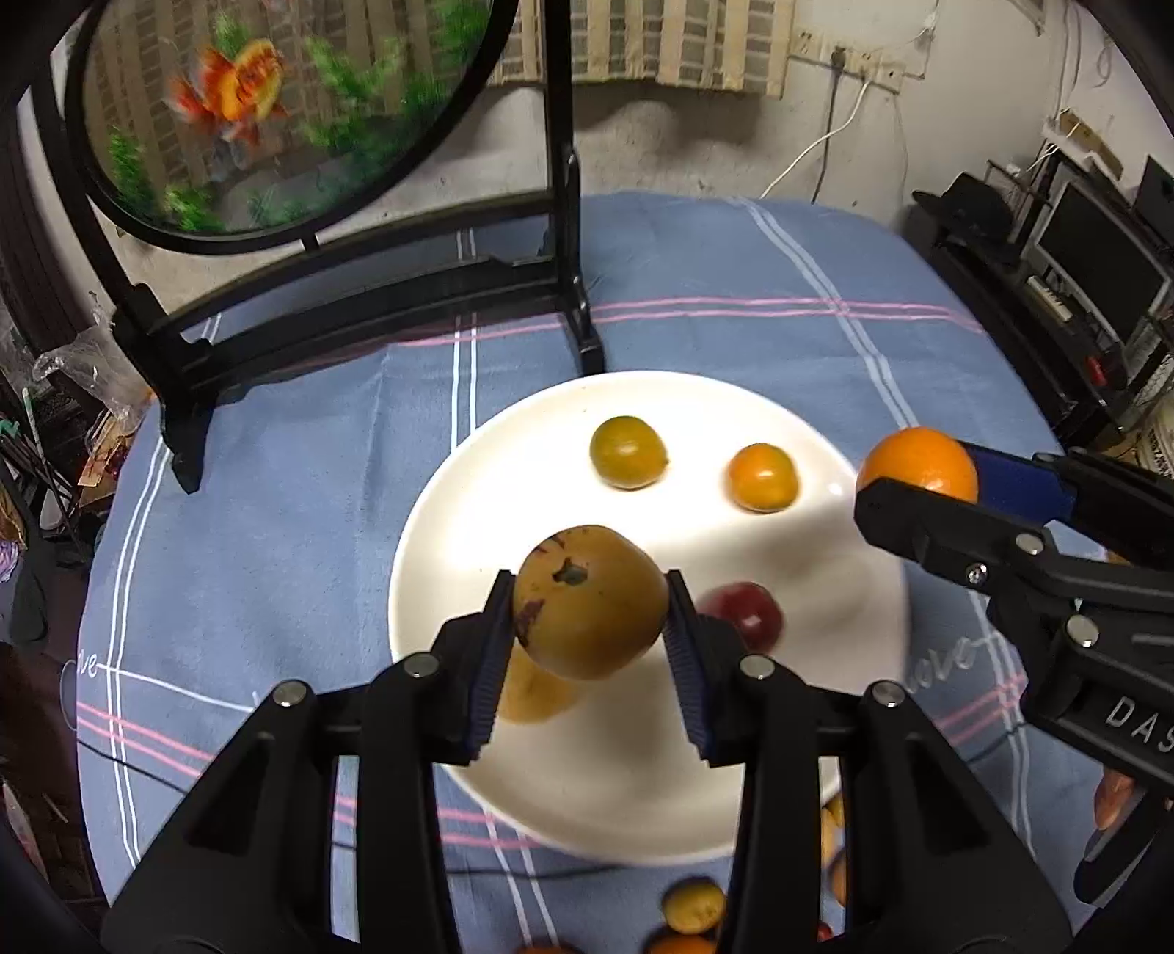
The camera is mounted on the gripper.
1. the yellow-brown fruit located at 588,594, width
1.5 in.
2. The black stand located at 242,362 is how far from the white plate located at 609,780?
15.1 in.
